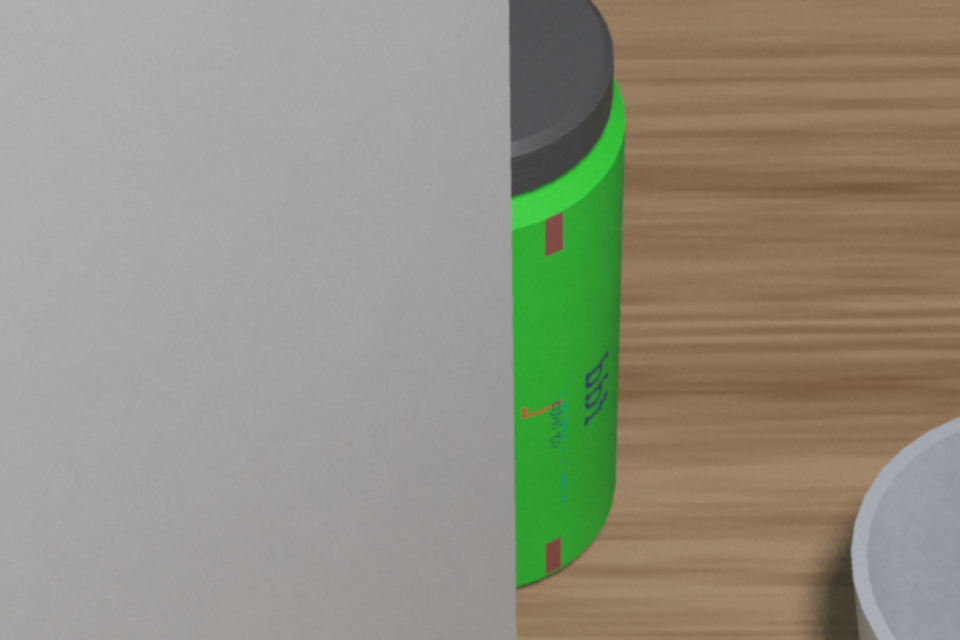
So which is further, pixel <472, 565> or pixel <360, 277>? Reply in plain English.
Comparing how far pixel <472, 565> and pixel <360, 277> are from the camera, the farther is pixel <472, 565>.
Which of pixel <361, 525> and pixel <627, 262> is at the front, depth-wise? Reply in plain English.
Between pixel <361, 525> and pixel <627, 262>, the one that comes first in depth is pixel <361, 525>.
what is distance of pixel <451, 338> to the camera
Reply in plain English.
The depth of pixel <451, 338> is 60.3 centimeters.
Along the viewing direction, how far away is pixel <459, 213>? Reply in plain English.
Pixel <459, 213> appears at a camera distance of 58.1 centimeters.
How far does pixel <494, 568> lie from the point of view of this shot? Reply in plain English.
The camera sees pixel <494, 568> at a depth of 67.2 centimeters.
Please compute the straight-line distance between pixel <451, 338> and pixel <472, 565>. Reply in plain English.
The distance separating pixel <451, 338> and pixel <472, 565> is roughly 7.6 centimeters.
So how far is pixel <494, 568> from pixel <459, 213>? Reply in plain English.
Pixel <494, 568> and pixel <459, 213> are 11.6 centimeters apart.
